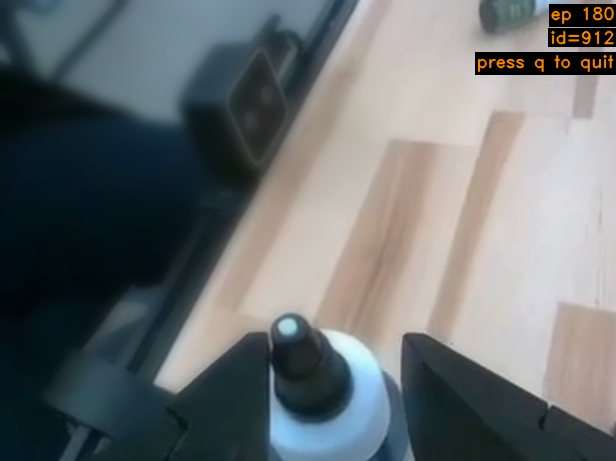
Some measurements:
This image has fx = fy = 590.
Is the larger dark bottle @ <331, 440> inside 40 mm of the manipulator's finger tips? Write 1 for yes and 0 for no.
1
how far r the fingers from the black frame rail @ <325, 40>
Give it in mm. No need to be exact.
approx 282 mm
